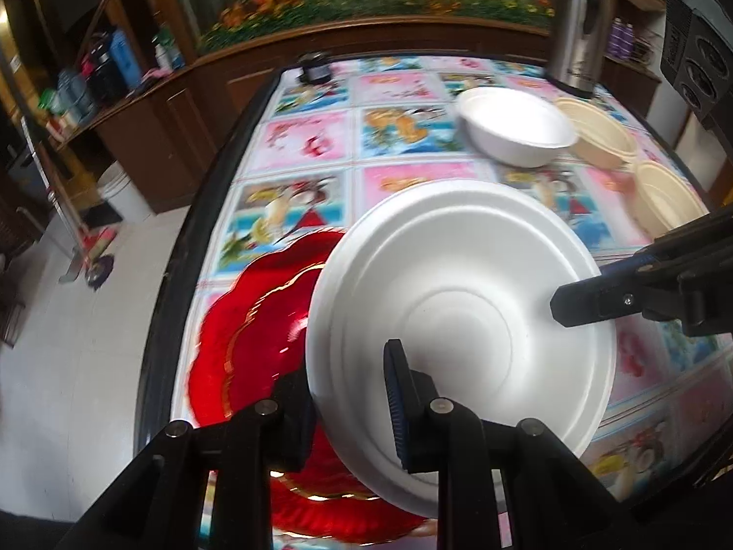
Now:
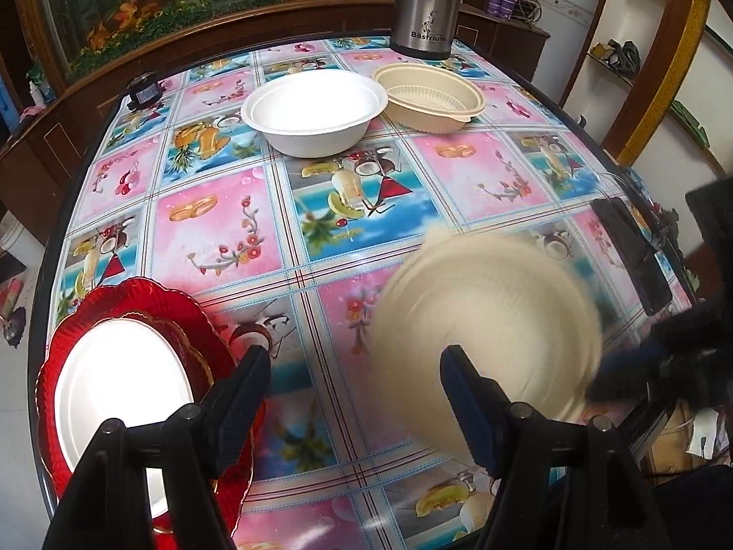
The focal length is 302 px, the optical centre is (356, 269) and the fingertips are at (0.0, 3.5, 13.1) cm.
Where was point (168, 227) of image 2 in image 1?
[379, 195]
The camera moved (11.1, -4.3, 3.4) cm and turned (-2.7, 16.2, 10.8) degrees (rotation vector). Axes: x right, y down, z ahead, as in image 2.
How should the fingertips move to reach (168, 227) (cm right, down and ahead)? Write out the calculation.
Match in image 1: (379, 195)
Lens distortion: too large to triangulate
Depth by eye ≈ 25.2 cm
Right of the camera ≈ -18.4 cm
Down from the camera ≈ -4.1 cm
From the fingertips = (right, down, depth) - fingertips = (-18.4, -4.1, 25.2) - (0.0, 3.5, 13.1) = (-18.4, -7.6, 12.1) cm
Would the fingertips close on that exact spot? no
